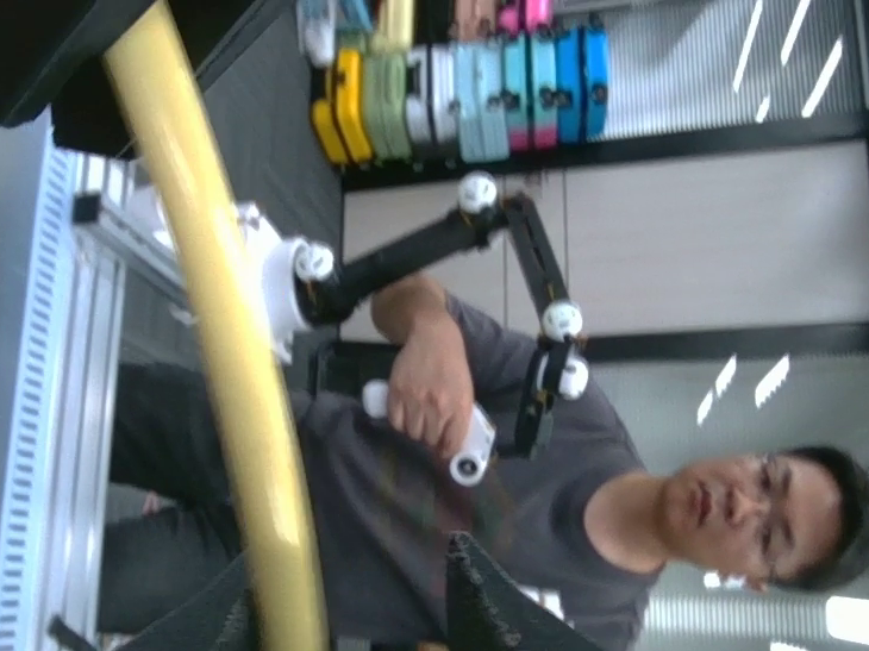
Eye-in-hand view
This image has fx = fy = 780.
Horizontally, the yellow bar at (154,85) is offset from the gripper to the left.
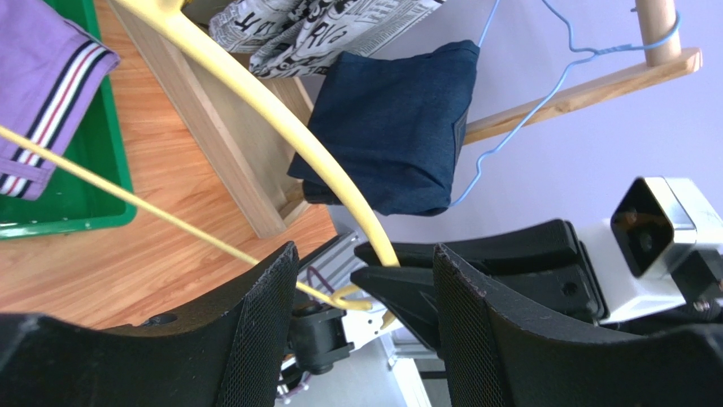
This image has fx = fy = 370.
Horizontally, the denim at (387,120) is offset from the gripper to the right.
